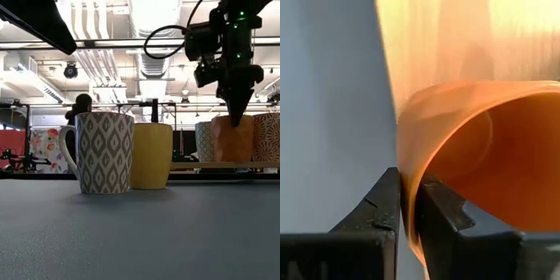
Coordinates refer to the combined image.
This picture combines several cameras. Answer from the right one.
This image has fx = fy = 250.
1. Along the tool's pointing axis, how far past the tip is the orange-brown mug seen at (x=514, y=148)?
Roughly 0.040 m ahead of the tips.
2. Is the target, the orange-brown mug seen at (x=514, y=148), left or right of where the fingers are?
Right, as far as I can tell.
